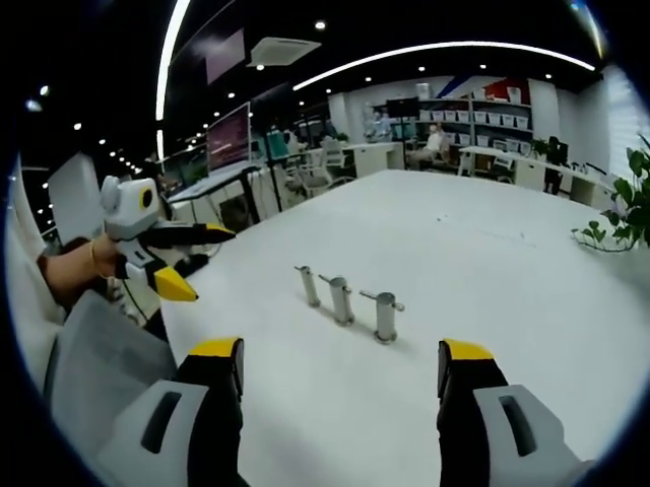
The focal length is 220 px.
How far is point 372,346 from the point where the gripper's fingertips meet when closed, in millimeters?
121

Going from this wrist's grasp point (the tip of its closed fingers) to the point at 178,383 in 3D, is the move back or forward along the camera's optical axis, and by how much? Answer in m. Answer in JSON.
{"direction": "back", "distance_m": 0.070}

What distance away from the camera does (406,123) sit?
151.22 inches

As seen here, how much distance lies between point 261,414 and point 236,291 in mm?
241

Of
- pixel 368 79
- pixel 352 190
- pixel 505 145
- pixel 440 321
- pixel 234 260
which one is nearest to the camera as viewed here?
pixel 440 321

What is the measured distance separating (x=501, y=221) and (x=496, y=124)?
4837 millimetres

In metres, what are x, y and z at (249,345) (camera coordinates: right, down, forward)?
(-0.114, 0.129, 0.249)

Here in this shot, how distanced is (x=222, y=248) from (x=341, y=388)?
1.641 feet

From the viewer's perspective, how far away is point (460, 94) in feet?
11.71

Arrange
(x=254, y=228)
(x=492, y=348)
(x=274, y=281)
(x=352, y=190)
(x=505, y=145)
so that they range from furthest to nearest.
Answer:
(x=505, y=145) → (x=352, y=190) → (x=254, y=228) → (x=274, y=281) → (x=492, y=348)

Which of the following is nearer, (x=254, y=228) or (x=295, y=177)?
(x=254, y=228)

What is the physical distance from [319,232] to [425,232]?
249 millimetres

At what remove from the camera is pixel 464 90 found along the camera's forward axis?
135.33 inches

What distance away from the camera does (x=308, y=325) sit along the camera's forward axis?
0.27 m

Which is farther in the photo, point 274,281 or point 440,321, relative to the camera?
point 274,281

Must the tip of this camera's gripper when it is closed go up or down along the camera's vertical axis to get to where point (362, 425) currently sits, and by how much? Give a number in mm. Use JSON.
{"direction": "down", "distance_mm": 101}

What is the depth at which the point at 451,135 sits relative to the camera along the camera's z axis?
4.05 m

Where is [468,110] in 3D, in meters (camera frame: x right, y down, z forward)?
(3.029, -3.145, 3.435)

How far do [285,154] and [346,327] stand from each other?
1.95m

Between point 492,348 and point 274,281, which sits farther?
point 274,281

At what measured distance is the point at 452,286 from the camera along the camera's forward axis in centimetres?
28.7

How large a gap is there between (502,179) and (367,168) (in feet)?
9.39

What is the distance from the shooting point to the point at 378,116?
15.704 feet

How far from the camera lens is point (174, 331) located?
0.27 meters

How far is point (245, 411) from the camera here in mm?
164

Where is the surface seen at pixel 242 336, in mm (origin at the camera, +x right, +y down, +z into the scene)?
(-131, 124, 264)

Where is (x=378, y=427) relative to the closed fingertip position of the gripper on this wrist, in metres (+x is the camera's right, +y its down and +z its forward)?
(0.035, 0.101, 0.016)
